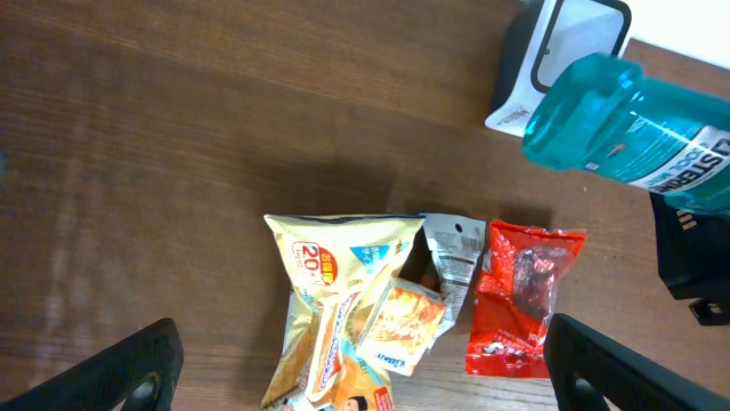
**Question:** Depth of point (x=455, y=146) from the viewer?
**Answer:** ~379 mm

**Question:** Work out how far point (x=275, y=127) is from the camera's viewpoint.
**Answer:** ~342 mm

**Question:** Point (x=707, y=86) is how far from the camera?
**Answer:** ~448 mm

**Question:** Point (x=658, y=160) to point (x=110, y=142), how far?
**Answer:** ~403 mm

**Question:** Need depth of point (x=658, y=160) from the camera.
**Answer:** ~213 mm

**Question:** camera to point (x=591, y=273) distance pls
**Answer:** ~413 mm

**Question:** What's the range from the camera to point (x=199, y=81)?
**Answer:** ~329 mm

